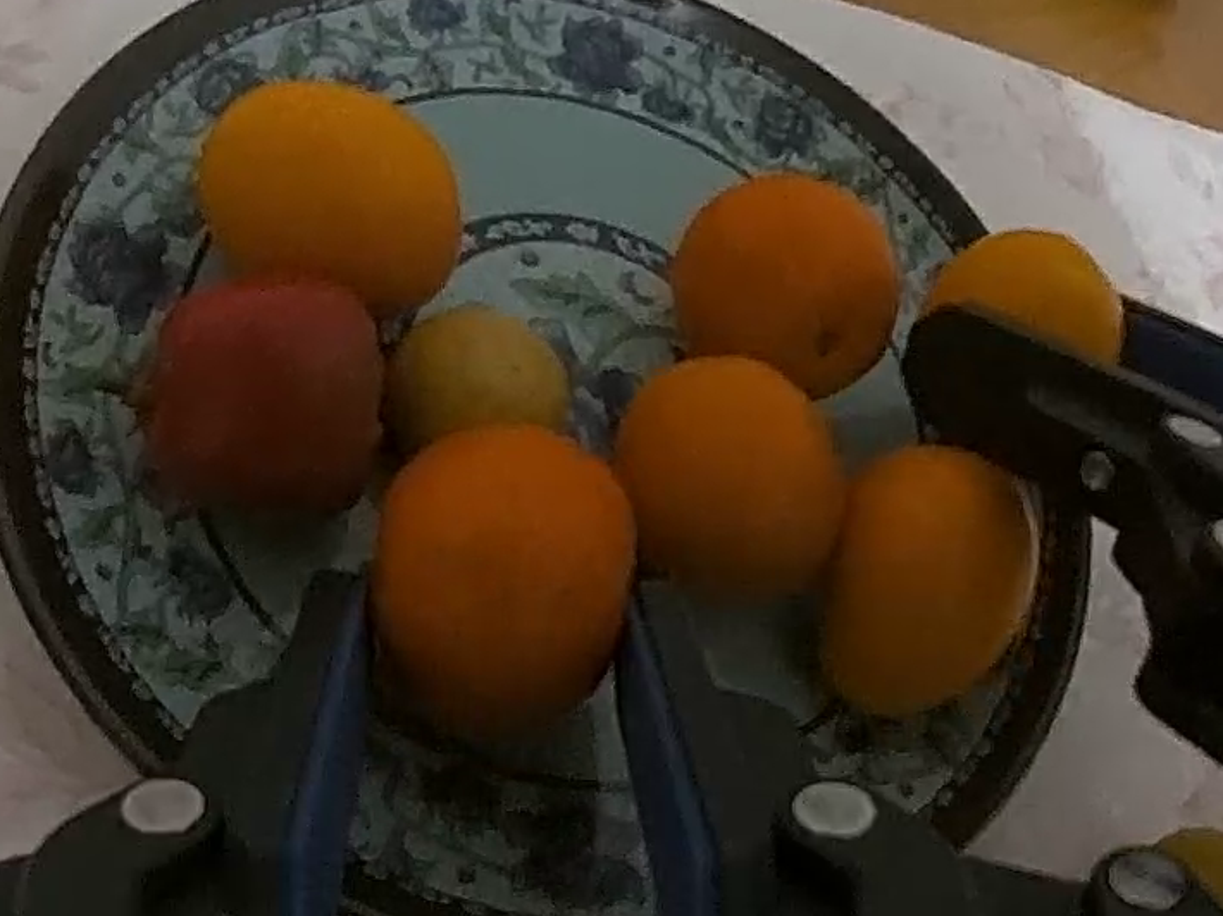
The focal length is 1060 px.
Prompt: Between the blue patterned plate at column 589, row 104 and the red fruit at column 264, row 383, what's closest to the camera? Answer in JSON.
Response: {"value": "red fruit"}

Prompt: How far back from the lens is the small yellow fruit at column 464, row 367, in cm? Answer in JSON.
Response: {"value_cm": 13.6}

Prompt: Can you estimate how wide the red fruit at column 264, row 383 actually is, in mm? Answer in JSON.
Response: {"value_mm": 29}

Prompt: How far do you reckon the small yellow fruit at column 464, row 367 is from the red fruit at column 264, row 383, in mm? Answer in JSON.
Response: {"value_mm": 28}

